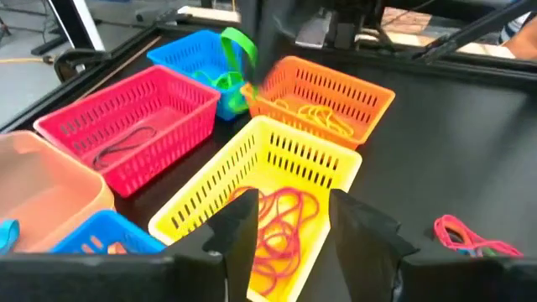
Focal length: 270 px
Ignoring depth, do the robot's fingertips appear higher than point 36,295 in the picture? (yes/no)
yes
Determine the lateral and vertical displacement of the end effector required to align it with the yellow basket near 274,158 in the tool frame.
left by 0.7 cm / down by 5.0 cm
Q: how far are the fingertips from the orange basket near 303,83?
29.9 cm
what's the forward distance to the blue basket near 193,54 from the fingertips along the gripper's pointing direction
35.8 cm
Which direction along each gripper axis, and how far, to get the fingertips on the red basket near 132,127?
left by 18.6 cm / down by 2.9 cm / forward by 23.6 cm
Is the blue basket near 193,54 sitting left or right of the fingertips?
left
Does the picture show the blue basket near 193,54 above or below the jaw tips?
above
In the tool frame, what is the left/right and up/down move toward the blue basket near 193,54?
left by 13.4 cm / up by 5.6 cm
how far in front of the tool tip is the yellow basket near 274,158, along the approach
18.1 cm
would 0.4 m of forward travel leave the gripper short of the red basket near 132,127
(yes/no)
no
